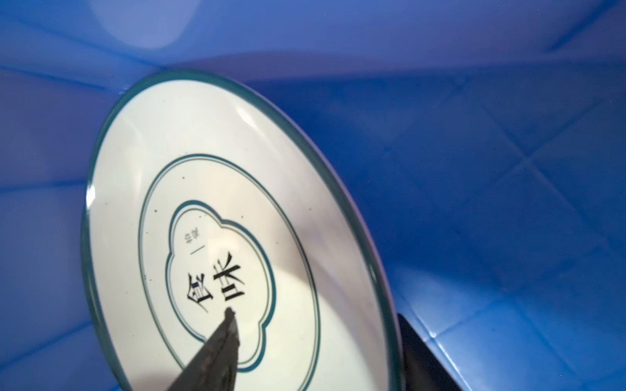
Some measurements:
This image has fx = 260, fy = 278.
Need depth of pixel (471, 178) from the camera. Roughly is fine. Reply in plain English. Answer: 10 centimetres.
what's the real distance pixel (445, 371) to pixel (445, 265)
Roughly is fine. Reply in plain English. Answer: Around 5 centimetres.
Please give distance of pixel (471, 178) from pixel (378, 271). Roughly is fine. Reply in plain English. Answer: That's roughly 6 centimetres.
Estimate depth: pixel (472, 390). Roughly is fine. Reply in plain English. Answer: 12 centimetres or so.
